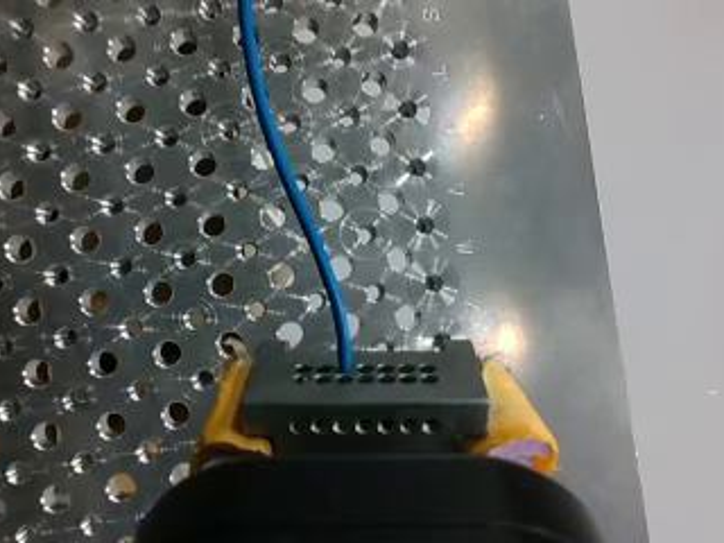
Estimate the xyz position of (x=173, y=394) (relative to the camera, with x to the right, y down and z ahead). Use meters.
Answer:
(-0.061, 0.040, 0.218)

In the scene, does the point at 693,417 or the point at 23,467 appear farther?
the point at 693,417

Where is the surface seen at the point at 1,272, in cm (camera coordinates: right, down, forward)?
(-11.4, 0.0, 21.4)

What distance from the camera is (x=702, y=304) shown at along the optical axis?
0.801 feet

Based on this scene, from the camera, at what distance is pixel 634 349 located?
0.787ft

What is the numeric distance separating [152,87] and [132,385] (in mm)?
97

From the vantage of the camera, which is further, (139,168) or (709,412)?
(709,412)

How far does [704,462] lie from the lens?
24.1cm

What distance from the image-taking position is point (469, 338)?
0.231 meters

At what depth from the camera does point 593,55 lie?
245 mm

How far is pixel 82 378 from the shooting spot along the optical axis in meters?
0.215

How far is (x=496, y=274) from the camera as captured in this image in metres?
0.233

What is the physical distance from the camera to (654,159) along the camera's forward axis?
245 millimetres

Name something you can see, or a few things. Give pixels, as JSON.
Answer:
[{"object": "blue cable", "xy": [295, 204]}, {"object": "black connector", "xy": [365, 397]}]

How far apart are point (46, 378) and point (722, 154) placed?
0.799 ft

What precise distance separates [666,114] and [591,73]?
0.031 m

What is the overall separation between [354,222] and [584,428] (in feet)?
0.347
